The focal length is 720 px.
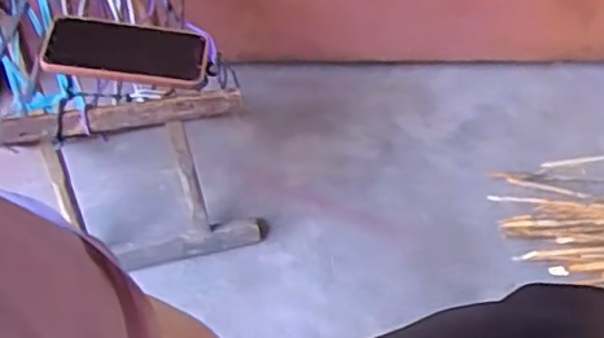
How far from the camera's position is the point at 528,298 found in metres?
0.475

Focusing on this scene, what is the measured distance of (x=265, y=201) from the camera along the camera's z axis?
103.3cm

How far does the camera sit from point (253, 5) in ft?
3.301

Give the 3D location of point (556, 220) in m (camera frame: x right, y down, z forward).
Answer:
(0.344, 0.070, 0.979)

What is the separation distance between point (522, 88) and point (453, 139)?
0.147 m

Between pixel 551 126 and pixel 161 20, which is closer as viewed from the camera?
pixel 161 20

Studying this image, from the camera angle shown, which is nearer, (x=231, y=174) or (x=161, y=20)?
(x=161, y=20)

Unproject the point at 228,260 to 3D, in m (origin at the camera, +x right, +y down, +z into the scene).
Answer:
(-0.099, 0.125, 0.979)

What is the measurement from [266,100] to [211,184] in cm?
17.3

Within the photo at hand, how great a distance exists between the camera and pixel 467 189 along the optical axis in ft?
3.373

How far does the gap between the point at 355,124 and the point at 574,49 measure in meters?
0.361

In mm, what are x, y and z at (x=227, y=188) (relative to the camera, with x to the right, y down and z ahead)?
(-108, 28, 1046)

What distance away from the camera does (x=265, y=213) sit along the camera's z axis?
1023mm

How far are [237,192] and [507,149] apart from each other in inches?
15.83

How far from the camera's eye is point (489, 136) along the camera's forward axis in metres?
1.083

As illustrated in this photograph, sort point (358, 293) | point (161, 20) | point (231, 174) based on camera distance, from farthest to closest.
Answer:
point (231, 174), point (358, 293), point (161, 20)

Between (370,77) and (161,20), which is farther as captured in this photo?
(370,77)

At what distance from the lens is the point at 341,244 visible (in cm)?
99.0

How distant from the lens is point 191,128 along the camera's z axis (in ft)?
3.598

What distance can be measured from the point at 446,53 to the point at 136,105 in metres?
0.570

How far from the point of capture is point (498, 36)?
1089mm

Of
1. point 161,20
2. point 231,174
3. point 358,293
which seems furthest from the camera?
point 231,174

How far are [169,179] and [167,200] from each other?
39 mm
